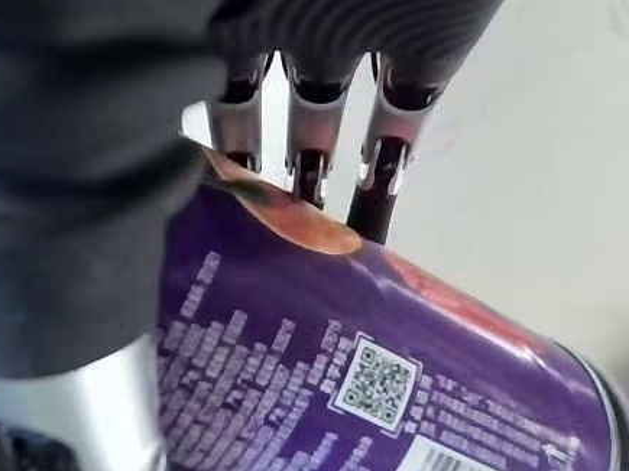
(1) If you measured straight from point [428, 299] to the purple chips can located at [376, 386] with a ruler, what would you get?
Solution: 0.026 metres
(2) How far would I have to move to get from point [54, 162] to point [230, 197] in a straight line?
Solution: 0.050 metres
(3) does the purple chips can located at [376, 386] sit further than 0.05 metres away from the lens
Solution: yes
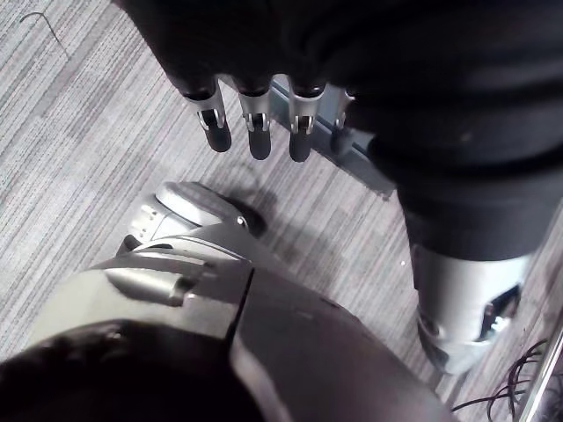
(4) If you measured straight from point [221, 166] to the floor located at [78, 133] with a ruler, what would you get?
Solution: 0.267 metres
(5) How far would I have to move to get from point [311, 34] to point [7, 278] in a straight line?
Solution: 0.690 metres
(6) does point [184, 262] sit further than 0.3 metres away from the lens
Solution: no
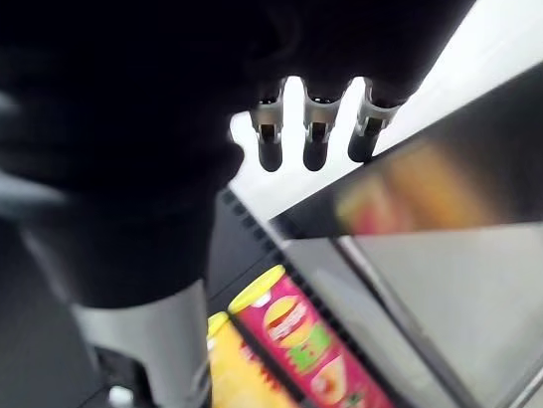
(7) If you measured straight from point [510, 202] to point [39, 247] with a ruler, what would you get?
Solution: 0.130 metres
(8) How far would I have to move to get from point [160, 384] to point [421, 194] in a straight line?
Solution: 0.114 metres
(9) does point [421, 194] sit further than 0.1 metres away from the lens
Solution: yes
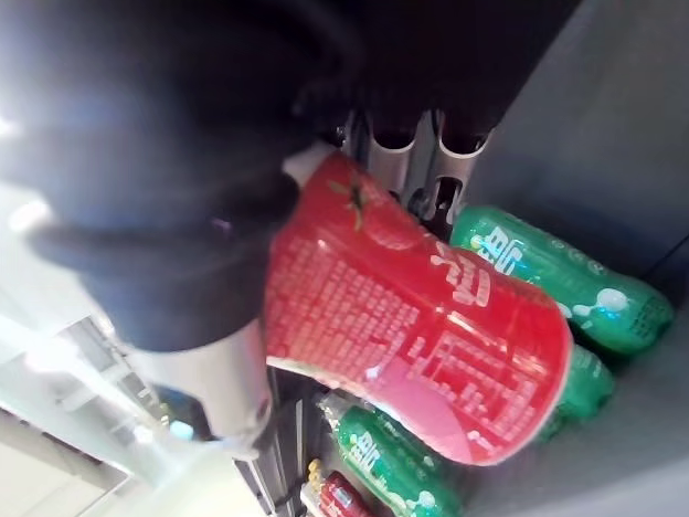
(10) If you measured straight from the green bottles located at [568, 292] to point [394, 308] with a ruler, what would you get?
Solution: 0.179 metres
(11) How far would I have to move to get from point [446, 387] to point [402, 250] in a straight line?
Solution: 0.038 metres
(12) does point [394, 308] sit further than 0.14 metres away from the lens
Solution: no
